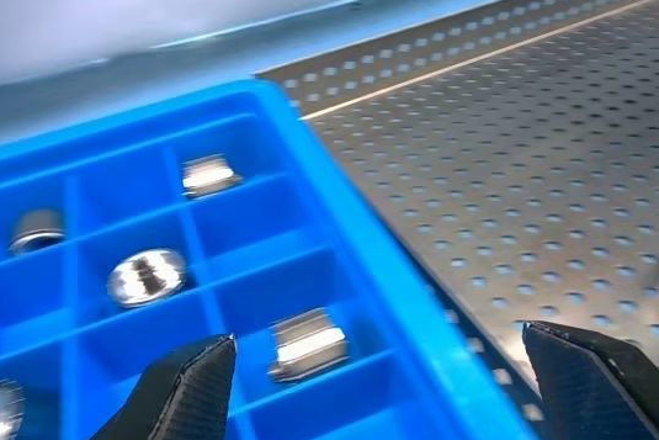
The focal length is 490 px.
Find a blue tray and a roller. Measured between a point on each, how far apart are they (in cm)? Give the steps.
Blue tray: pixel (371, 289), depth ~ 15.8 cm
Roller: pixel (307, 344), depth ~ 16.0 cm
Offset across the image ~ 2.8 cm
Depth offset = 16.0 - 15.8 = 0.2 cm
Distance = sqrt(offset across the image**2 + depth offset**2) = sqrt(2.8**2 + 0.2**2) = 2.8 cm
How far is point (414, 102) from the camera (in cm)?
35.8
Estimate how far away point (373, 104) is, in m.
0.365
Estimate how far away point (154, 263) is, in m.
0.209
